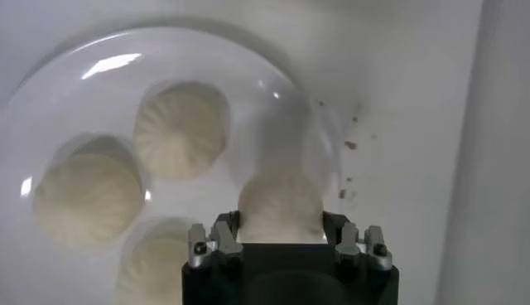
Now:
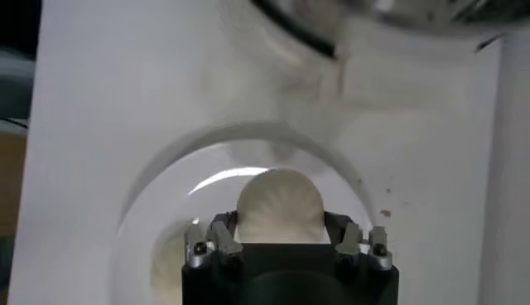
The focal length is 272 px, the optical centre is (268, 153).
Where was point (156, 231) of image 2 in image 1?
[52, 144]
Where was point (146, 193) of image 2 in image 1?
[39, 92]
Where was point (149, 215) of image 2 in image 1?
[43, 121]
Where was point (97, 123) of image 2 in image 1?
out of view
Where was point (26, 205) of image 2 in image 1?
out of view
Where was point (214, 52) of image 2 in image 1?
out of view
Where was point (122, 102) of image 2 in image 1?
out of view
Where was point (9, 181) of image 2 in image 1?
out of view
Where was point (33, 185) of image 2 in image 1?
out of view
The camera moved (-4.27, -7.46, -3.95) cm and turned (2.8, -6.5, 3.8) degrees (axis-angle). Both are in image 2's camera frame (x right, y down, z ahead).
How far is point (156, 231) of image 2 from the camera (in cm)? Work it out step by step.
Match in image 1: (52, 144)
Lens distortion: small
Corrected for the turn = (52, 144) rotated by (-2.8, 6.5, -3.8) degrees = (98, 170)
Disparity in y = 170 − 231 = -61 px
Pixels from centre = 170 − 153 = 17 px
Depth = (focal length × move down − pixels from centre × move ahead) ÷ disparity = (272 × (-7.46) − 17 × (-3.95)) ÷ (-61) = (-2029.12 − (-67.15)) ÷ (-61) = -1961.97 ÷ (-61) = 32.2 cm
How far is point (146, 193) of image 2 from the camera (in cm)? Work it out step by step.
Match in image 1: (39, 92)
Lens distortion: small
Corrected for the turn = (39, 92) rotated by (-2.8, 6.5, -3.8) degrees = (86, 123)
Disparity in y = 123 − 193 = -70 px
Pixels from centre = 123 − 153 = -30 px
Depth = (focal length × move down − pixels from centre × move ahead) ÷ disparity = (272 × (-7.46) − (-30) × (-3.95)) ÷ (-70) = (-2029.12 − 118.5) ÷ (-70) = -2147.62 ÷ (-70) = 30.7 cm
